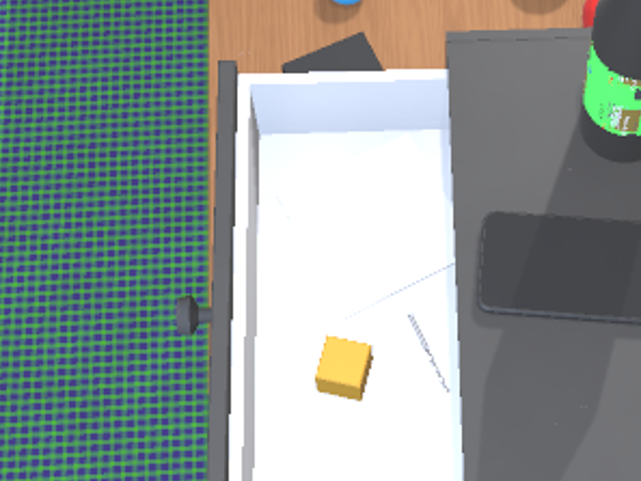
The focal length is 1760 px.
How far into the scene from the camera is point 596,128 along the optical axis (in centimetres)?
114.3

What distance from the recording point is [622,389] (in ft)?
3.628

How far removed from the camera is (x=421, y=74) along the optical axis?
1.237 m

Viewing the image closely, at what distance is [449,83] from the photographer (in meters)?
1.201

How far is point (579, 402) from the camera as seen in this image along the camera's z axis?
110.4cm

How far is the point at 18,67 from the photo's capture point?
2.513 meters

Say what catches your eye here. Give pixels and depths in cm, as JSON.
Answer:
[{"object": "block", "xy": [344, 367], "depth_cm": 120.2}, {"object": "phone", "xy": [592, 270], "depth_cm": 113.0}, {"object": "bottle", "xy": [637, 46], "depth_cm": 103.5}]

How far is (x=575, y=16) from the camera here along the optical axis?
5.660ft

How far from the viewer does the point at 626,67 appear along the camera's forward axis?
105.4cm
